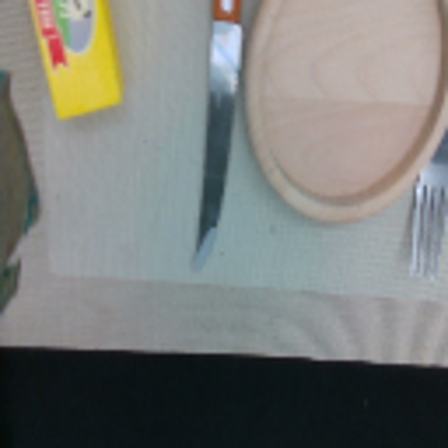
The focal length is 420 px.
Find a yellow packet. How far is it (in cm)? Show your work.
Position in the image: (78, 43)
Opposite edges: (43, 61), (115, 44)
Size in the image = sqrt((115 - 43)^2 + (61 - 44)^2) = 74 px
True size: about 4.0 cm
Distance = focal length * true size / size in the image = 420 * 4.0 / 74 = 22.7 cm
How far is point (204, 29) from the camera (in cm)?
24.2
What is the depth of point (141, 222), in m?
0.28
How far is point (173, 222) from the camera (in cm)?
27.9
